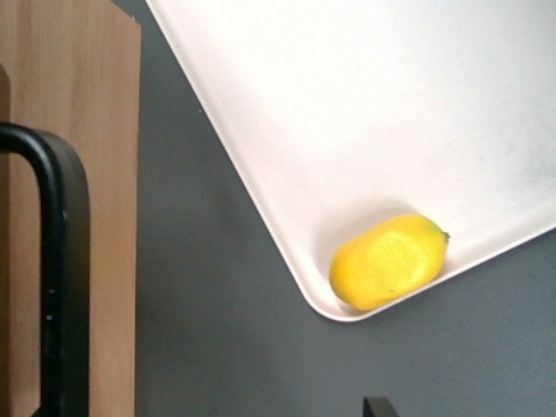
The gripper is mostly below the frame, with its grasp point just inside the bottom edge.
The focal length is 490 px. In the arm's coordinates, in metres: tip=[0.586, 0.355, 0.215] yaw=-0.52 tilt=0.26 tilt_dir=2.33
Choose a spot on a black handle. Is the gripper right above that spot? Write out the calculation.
Black handle: at (64, 314)
Where the gripper would land: (306, 291)
Error right in the picture ≈ -0.022 m
Error up in the picture ≈ 0.038 m, after correcting for the viewing angle (in raw pixels, the point is below the landing spot)
Picture right, in the arm's axes = (cos(yaw), sin(yaw)) = (cos(-0.52), sin(-0.52)) = (0.868, -0.497)
Picture up, in the arm's axes = (-sin(yaw), cos(yaw)) = (0.497, 0.868)
Move = error right × picture right + error up × picture up = -0.022 × (0.868, -0.497) + 0.038 × (0.497, 0.868) = (0.000, 0.044) m
Goal = tip + move = (0.586, 0.355) + (0.000, 0.044) = (0.586, 0.399) m
Length of the move = √(0.000² + 0.044²) = 0.044 m
Lined up (within 0.02 m)? 0.044 ≥ 0.02, so no
